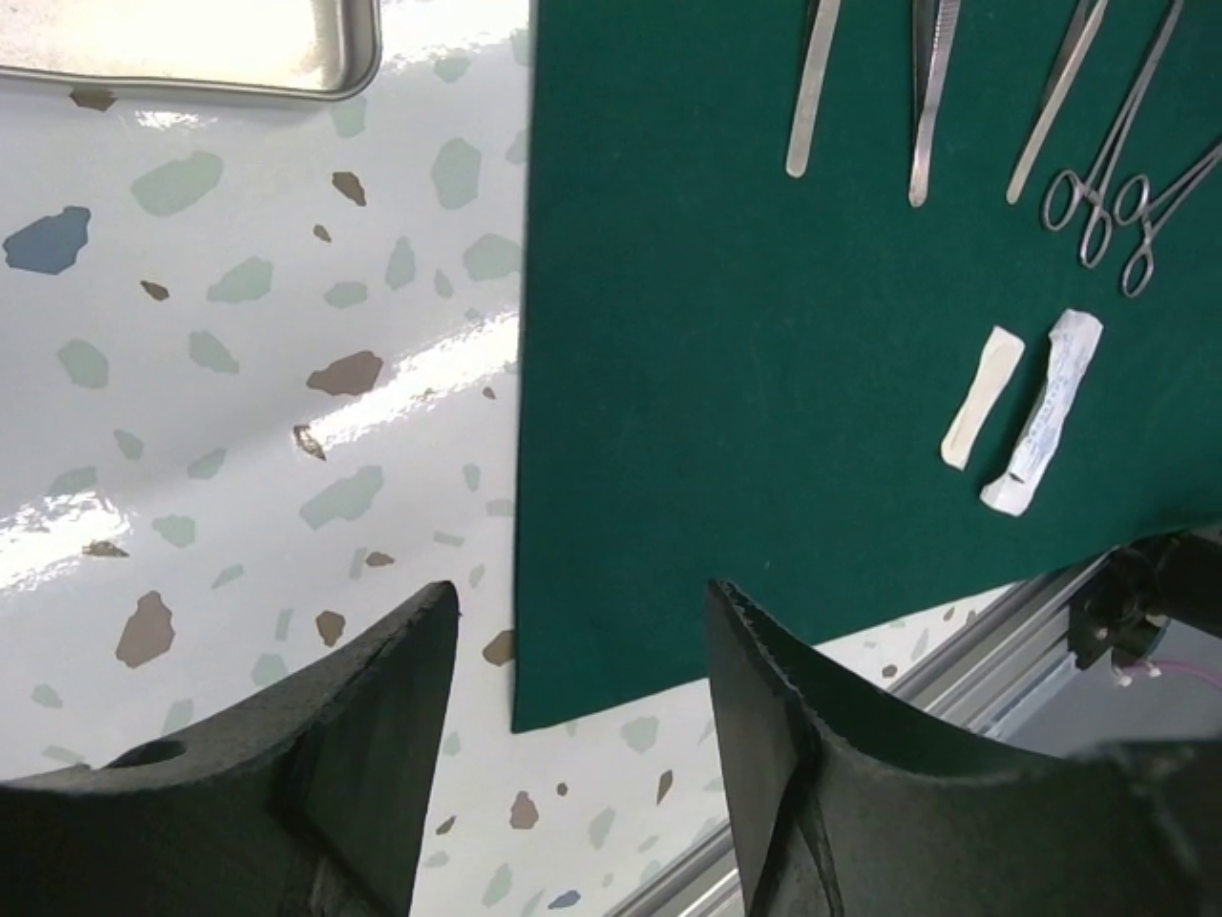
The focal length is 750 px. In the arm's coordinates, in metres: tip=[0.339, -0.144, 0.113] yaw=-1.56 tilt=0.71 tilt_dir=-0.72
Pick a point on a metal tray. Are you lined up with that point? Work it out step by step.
Metal tray: pixel (302, 48)
Spot straight below the gripper: (432, 449)
Error right in the picture ≈ -0.026 m
Error up in the picture ≈ 0.107 m
Picture right, in the arm's axes = (cos(yaw), sin(yaw)) = (cos(-1.56), sin(-1.56)) = (0.011, -1.000)
Picture up, in the arm's axes = (-sin(yaw), cos(yaw)) = (1.000, 0.011)
Move = error right × picture right + error up × picture up = -0.026 × (0.011, -1.000) + 0.107 × (1.000, 0.011) = (0.107, 0.027) m
Goal = tip + move = (0.339, -0.144) + (0.107, 0.027) = (0.446, -0.117) m
Distance to move = √(0.107² + 0.027²) = 0.110 m
Lined up (within 0.02 m)? 0.110 ≥ 0.02, so no
